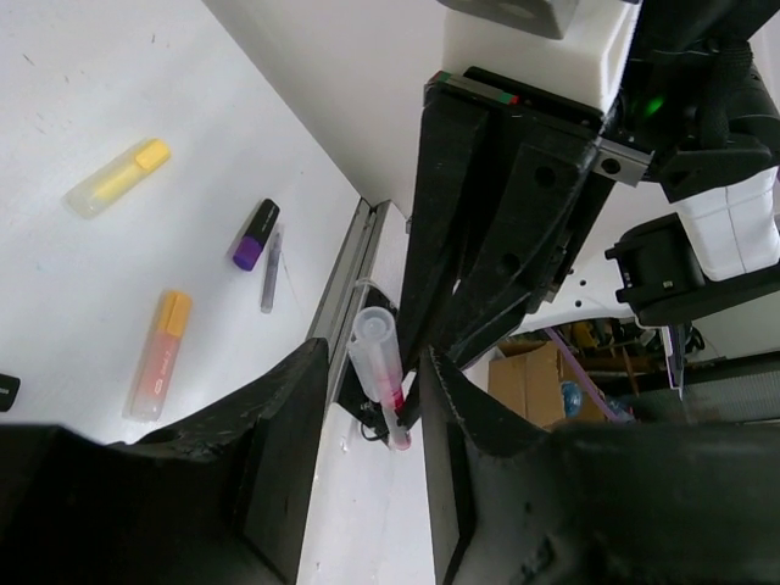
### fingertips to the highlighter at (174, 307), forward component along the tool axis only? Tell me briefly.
Close to 0.183 m.

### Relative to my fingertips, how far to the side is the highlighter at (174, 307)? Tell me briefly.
From here, 0.190 m to the left.

